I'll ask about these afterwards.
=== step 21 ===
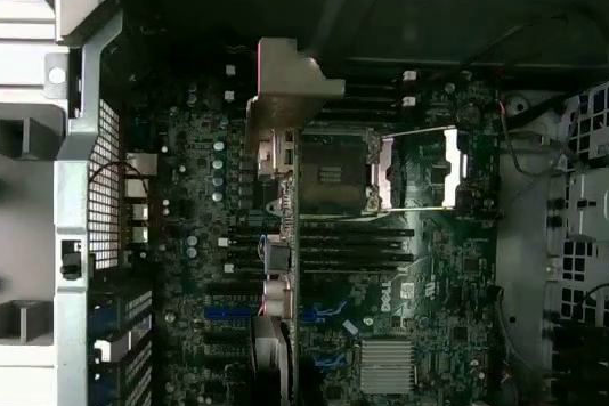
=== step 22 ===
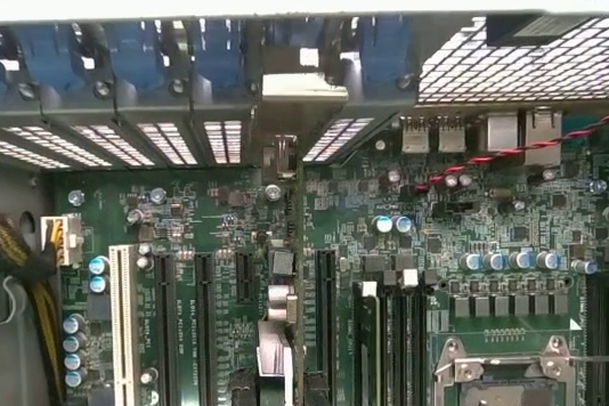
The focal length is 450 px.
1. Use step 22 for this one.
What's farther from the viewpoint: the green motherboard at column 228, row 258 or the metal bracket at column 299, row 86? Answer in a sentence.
Comparing how far the green motherboard at column 228, row 258 and the metal bracket at column 299, row 86 are from the camera, the farther is the green motherboard.
